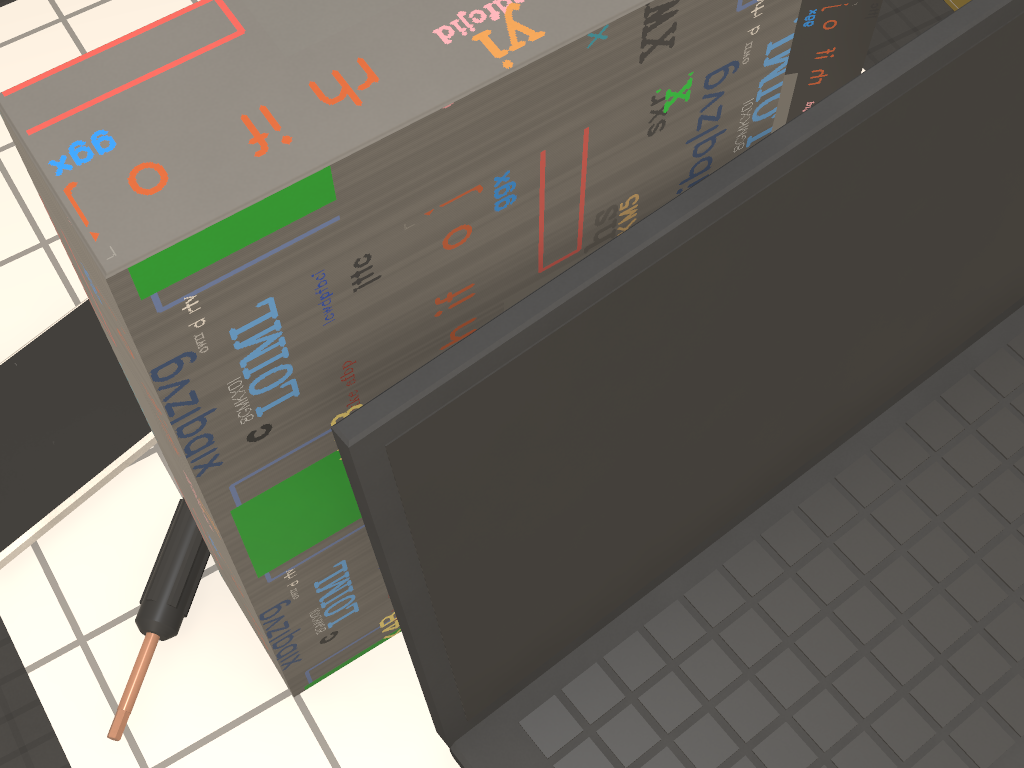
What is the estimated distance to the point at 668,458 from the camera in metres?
0.47

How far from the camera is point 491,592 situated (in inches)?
17.61

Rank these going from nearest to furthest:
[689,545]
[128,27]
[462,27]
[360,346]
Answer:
[462,27] → [360,346] → [689,545] → [128,27]

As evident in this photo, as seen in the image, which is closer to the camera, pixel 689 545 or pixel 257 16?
pixel 257 16

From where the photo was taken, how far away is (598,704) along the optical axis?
1.668 feet

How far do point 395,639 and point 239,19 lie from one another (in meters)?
0.28

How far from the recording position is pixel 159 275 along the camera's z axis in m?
0.29

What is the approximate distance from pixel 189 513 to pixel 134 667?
0.194ft

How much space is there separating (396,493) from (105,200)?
0.387 ft

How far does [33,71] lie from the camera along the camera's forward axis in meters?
0.67

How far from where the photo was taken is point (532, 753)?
1.644 ft

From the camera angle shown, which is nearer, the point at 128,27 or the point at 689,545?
the point at 689,545

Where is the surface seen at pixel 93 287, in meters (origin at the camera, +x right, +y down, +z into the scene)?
(-0.096, -0.022, 0.334)

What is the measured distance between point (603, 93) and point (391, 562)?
0.14 meters

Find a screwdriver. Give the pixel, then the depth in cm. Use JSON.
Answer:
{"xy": [164, 601], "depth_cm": 52.4}

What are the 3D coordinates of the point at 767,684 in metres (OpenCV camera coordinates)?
(0.090, 0.105, 0.512)

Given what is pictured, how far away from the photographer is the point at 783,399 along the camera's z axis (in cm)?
49.5

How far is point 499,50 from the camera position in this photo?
0.31 metres
